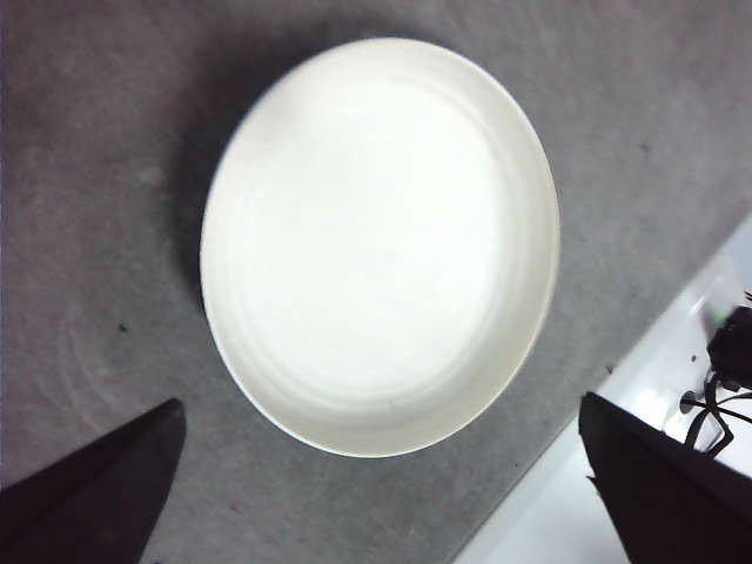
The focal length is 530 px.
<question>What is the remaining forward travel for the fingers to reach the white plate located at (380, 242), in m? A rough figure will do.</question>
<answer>0.17</answer>
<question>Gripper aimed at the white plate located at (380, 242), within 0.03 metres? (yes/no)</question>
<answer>yes</answer>
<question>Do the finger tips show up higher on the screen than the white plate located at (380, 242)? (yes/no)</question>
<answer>no</answer>
